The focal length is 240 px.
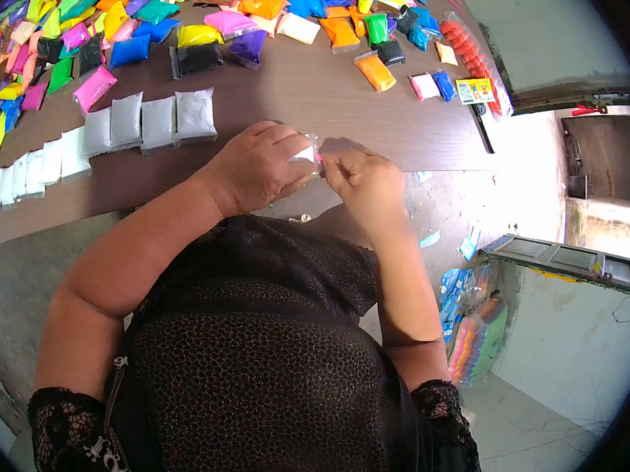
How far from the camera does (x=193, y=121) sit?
0.232m

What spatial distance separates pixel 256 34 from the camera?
23.3 cm

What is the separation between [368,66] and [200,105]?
0.257 m

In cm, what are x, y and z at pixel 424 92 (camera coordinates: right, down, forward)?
(20.4, -25.4, 34.9)

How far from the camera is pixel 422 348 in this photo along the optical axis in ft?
0.910

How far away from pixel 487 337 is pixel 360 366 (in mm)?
1753

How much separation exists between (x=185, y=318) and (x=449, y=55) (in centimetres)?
65.5

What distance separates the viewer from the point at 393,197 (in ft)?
0.835

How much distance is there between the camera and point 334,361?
0.636 ft

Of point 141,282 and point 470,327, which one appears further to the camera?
point 470,327

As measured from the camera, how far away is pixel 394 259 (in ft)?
0.905

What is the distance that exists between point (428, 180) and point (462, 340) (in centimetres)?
123.4

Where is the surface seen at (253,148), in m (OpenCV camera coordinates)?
(-0.062, -0.089, 0.230)

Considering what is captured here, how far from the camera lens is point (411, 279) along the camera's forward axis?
0.283 metres

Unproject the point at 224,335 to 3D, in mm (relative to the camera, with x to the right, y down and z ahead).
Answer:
(-73, 82, 177)

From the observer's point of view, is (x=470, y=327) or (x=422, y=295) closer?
(x=422, y=295)

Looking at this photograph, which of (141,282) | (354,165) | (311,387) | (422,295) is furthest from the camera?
(422,295)

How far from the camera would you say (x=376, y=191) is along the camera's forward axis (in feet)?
0.825

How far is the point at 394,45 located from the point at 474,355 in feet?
6.339

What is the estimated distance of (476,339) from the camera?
136.0 centimetres

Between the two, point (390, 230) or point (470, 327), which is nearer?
point (390, 230)

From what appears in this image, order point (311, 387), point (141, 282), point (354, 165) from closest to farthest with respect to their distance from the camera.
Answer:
point (311, 387) → point (141, 282) → point (354, 165)

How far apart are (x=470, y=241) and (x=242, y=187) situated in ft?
5.366
